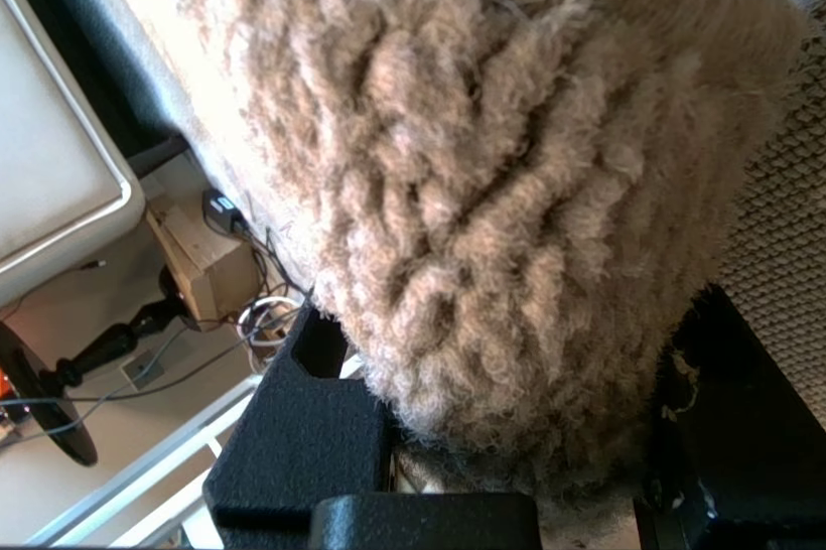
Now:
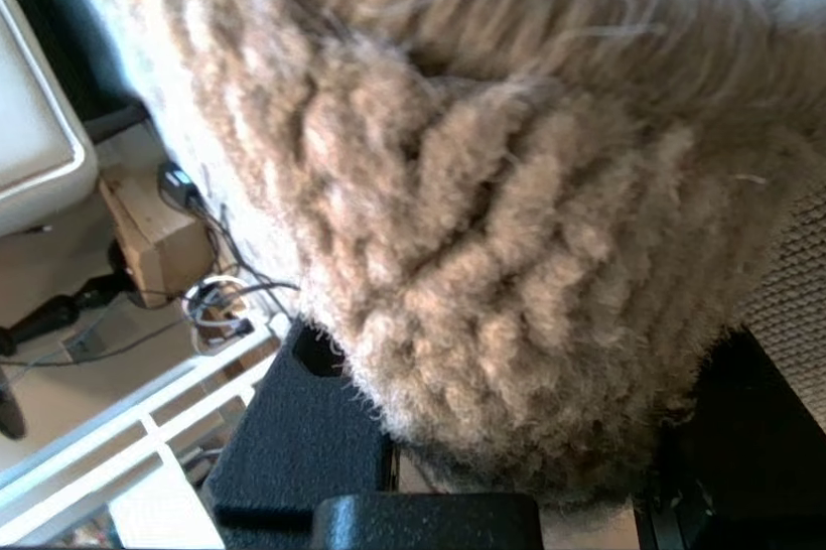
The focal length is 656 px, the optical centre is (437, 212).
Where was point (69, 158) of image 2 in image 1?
[117, 195]
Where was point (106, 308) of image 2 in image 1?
[162, 333]
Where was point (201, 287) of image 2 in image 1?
[253, 309]
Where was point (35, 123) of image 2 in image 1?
[83, 165]
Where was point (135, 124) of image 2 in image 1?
[176, 155]
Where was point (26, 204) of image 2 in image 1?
[79, 243]
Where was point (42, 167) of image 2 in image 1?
[93, 206]
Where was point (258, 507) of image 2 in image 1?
on the gripper
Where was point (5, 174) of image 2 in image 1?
[57, 216]
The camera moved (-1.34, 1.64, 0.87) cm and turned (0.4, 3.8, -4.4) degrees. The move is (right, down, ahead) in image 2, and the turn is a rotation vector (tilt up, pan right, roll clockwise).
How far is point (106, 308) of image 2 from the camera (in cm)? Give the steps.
Same point in image 1: (162, 333)
Lens distortion: small
With the camera's turn undone = (162, 333) rotated by (-0.4, -3.8, 4.4) degrees = (100, 318)
Shift in y = 318 − 308 = 10 px
Pixels from centre = 318 − 212 = 106 px
Depth = (focal length × move down − pixels from centre × move ahead) / shift = (656 × 1.64 − 106 × 0.87) / 10 = (1075.84 − 92.22) / 10 = 983.62 / 10 = 98.4 cm
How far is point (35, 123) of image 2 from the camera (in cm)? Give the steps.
Same point in image 1: (83, 165)
Lens distortion: small
With the camera's turn undone = (83, 165) rotated by (-0.4, -3.8, 4.4) degrees = (30, 138)
Shift in y = 138 − 123 = 15 px
Pixels from centre = 138 − 212 = -74 px
Depth = (focal length × move down − pixels from centre × move ahead) / shift = (656 × 1.64 − (-74) × 0.87) / 15 = (1075.84 − (-64.38)) / 15 = 1140.22 / 15 = 76.0 cm
